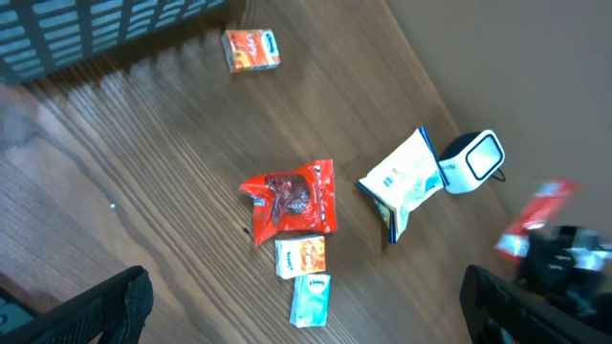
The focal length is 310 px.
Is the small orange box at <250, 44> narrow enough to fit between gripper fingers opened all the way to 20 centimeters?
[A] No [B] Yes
B
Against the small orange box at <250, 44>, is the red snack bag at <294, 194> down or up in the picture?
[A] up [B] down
B
